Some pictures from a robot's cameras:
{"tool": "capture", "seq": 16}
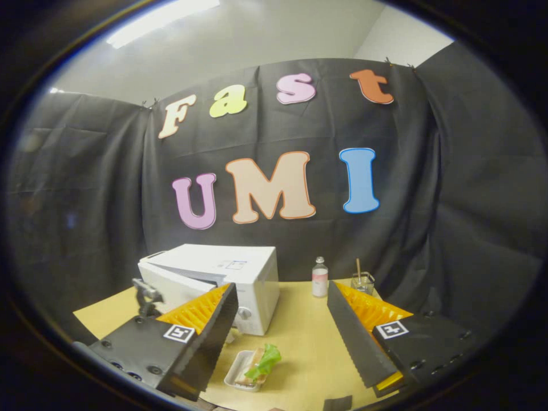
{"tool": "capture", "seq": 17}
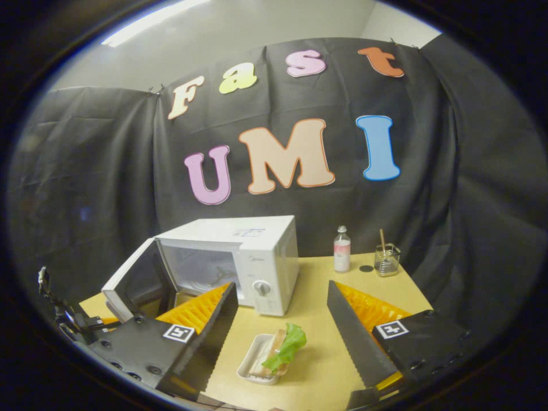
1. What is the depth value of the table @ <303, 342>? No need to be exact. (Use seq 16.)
It's about 36 cm away.
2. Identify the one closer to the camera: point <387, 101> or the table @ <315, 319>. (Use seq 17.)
The table @ <315, 319> is nearer.
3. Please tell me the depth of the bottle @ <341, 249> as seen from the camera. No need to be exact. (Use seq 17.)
Around 57 cm.
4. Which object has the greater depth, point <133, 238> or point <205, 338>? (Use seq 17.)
That's point <133, 238>.
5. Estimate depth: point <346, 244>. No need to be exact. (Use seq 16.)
That's 71 cm.
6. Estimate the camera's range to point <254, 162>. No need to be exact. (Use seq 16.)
It's about 77 cm away.
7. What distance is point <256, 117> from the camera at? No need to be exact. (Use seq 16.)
Maybe 75 cm.
